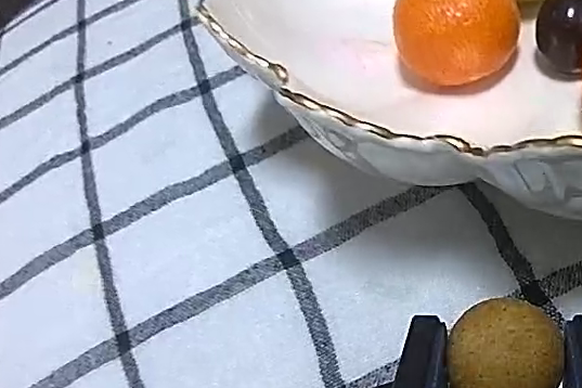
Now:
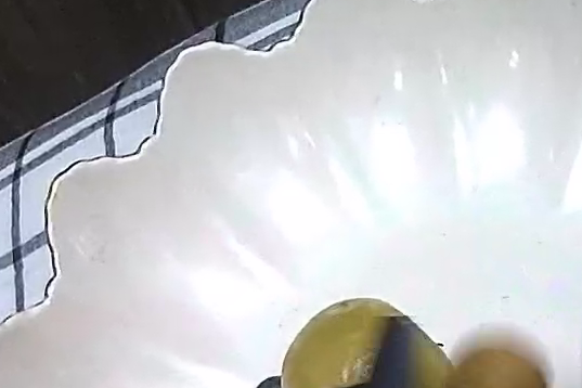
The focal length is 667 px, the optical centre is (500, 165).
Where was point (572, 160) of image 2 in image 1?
out of view
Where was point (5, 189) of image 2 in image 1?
out of view
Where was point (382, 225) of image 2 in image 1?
out of view
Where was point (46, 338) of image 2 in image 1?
out of view
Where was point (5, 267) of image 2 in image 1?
out of view
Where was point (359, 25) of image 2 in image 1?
out of view
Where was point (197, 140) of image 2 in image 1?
out of view
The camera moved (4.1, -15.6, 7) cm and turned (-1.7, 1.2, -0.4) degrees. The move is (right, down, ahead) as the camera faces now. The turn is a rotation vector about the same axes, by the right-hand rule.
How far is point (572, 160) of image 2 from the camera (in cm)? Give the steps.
Match in image 1: out of view, so can't triangulate
Estimated depth ≈ 23.8 cm
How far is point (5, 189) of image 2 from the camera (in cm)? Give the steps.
Match in image 1: out of view, so can't triangulate
Estimated depth ≈ 27.5 cm
